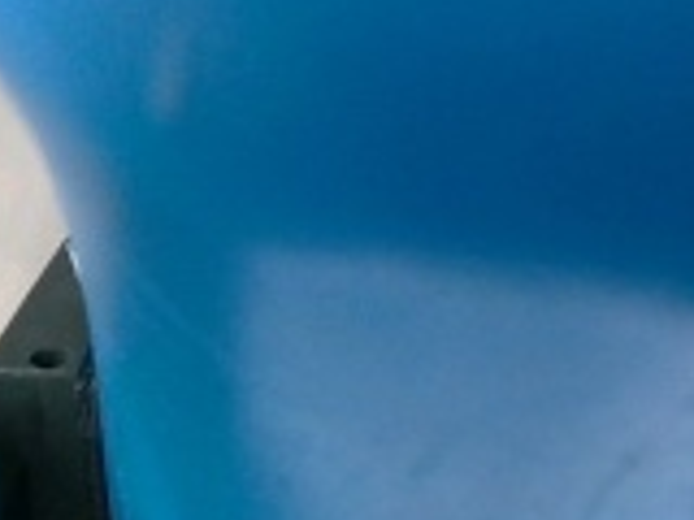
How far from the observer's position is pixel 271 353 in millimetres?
60

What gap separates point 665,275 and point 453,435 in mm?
17

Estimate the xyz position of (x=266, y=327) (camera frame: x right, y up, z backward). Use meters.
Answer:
(-0.005, -0.004, -0.059)

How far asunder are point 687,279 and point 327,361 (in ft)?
0.071

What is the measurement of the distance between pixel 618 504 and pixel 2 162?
151.2 cm

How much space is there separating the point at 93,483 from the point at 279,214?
38 millimetres

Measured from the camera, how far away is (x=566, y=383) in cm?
5.9

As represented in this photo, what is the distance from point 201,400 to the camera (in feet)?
0.210

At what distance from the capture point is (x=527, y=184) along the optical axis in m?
0.052

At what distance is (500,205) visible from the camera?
0.052 meters

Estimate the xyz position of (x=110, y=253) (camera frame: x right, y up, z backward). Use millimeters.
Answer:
(-15, 0, -60)

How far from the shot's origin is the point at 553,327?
0.187 ft

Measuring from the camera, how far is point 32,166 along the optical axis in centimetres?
145.1

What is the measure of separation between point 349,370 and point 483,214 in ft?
0.045

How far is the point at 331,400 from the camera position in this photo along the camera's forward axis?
6.1 cm

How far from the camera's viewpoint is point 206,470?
0.222 ft

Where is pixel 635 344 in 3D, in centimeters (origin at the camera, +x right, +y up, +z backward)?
(1.7, -0.5, -5.8)

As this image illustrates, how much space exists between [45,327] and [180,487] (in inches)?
1.00
